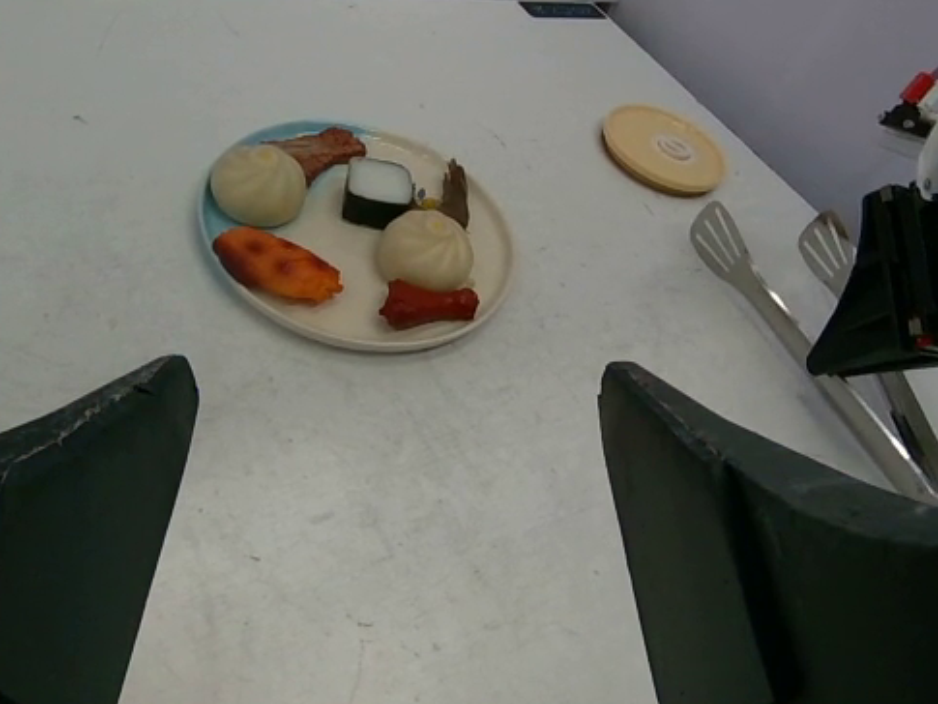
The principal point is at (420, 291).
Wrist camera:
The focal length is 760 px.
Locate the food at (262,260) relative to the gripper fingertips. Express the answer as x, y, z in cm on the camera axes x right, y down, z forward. (-8.4, -3.5, 28.0)
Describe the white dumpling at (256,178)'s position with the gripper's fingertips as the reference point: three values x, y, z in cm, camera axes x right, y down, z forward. (-9.4, -8.5, 30.8)
